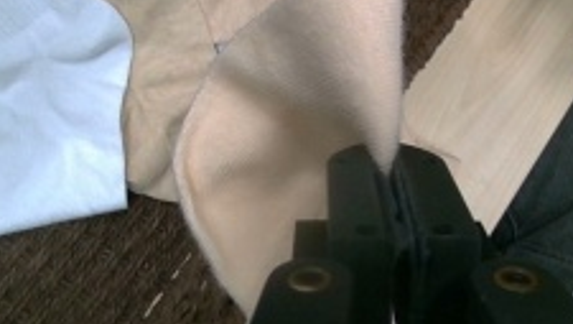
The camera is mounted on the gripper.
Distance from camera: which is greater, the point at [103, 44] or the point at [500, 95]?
the point at [500, 95]
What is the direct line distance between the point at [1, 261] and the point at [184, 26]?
Somewhere around 0.157 m.
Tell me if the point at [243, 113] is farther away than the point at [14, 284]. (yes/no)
No.
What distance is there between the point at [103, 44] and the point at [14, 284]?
My estimate is 0.134 m.
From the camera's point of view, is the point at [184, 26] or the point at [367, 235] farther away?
It would be the point at [184, 26].
